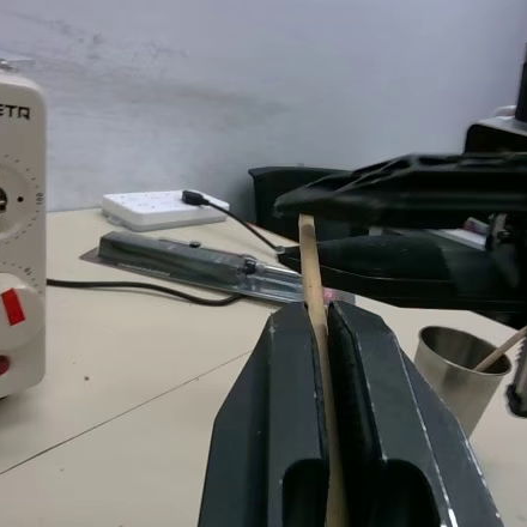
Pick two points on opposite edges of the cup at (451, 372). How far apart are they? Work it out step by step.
Real size ≈ 5.6 cm
Endpoints: (417, 351), (491, 397)
Size in pixels = sqrt((491 - 417)^2 + (397 - 351)^2) = 87 px
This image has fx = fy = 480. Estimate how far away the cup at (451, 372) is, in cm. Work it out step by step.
Distance = focal length * real size / size in pixels = 480 * 5.6 / 87 = 30.9 cm
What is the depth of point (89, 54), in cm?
63.5
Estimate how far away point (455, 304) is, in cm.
14.5
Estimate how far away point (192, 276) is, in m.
0.528
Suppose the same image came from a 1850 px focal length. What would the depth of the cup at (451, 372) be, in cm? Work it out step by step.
Distance = focal length * real size / size in pixels = 1850 * 5.6 / 87 = 119.1 cm
